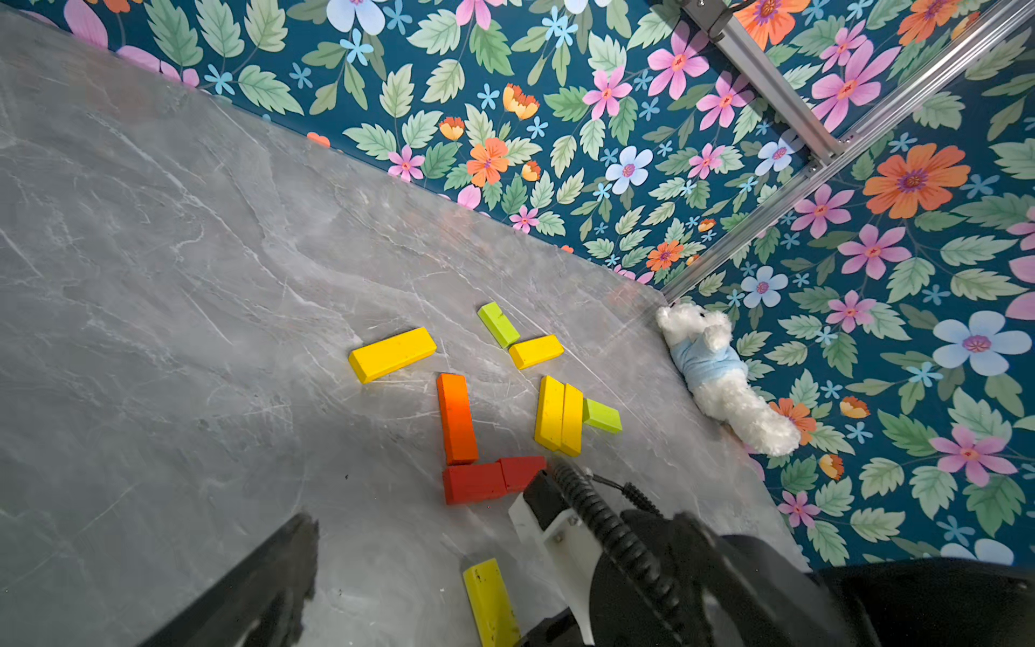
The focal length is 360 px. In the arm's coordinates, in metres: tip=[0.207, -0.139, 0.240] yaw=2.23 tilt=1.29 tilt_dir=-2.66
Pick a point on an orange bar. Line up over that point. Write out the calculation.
Orange bar: pixel (456, 418)
Where the gripper would land: (314, 634)
Offset right in the picture: about 0.077 m
Offset up in the picture: about 0.165 m
Picture right, in the arm's axes = (cos(yaw), sin(yaw)) = (cos(2.23), sin(2.23)) = (-0.612, 0.790)
Picture up, in the arm's axes = (-sin(yaw), cos(yaw)) = (-0.790, -0.612)
Move = offset right * picture right + offset up * picture up = 0.077 * (-0.612, 0.790) + 0.165 * (-0.790, -0.612) = (-0.177, -0.040) m
Goal = tip + move = (0.207, -0.139) + (-0.177, -0.040) = (0.030, -0.179) m
Distance to move = sqrt((-0.177)^2 + (-0.040)^2) = 0.181 m
Lined up to begin with (within 0.02 m)? 0.181 >= 0.02, so no
